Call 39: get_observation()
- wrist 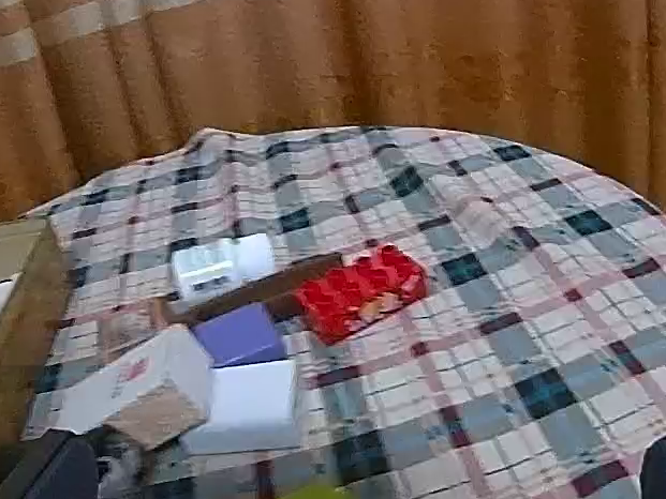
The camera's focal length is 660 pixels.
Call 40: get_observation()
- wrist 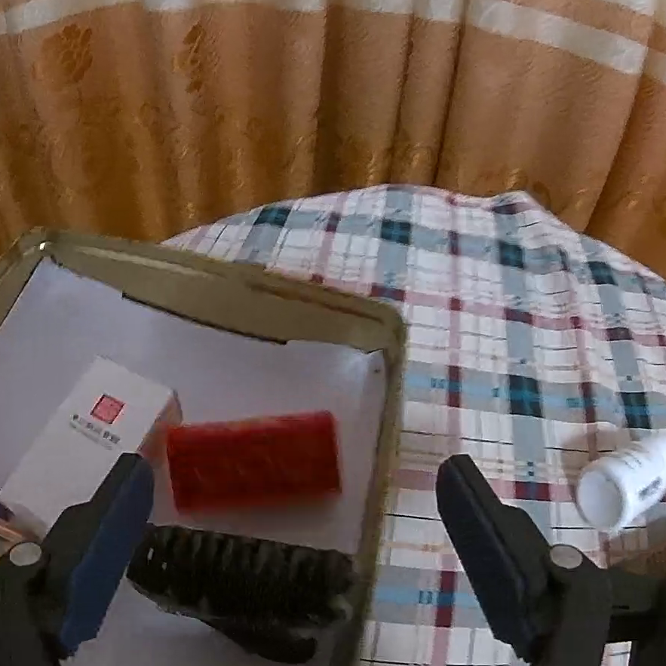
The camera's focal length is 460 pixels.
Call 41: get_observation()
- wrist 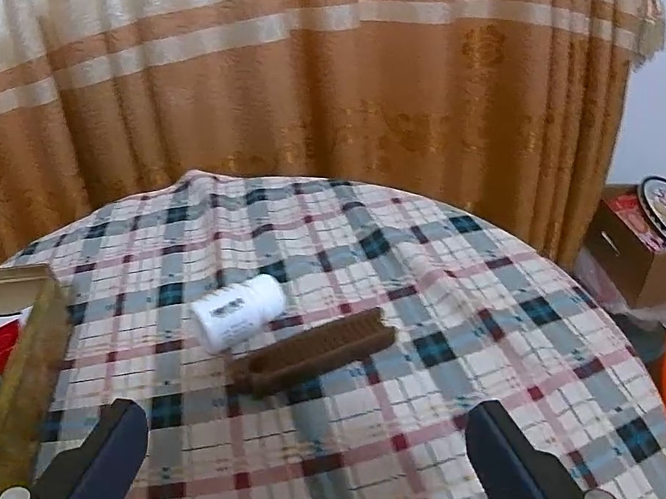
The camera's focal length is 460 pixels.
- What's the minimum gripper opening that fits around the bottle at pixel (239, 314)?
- 1.3 inches
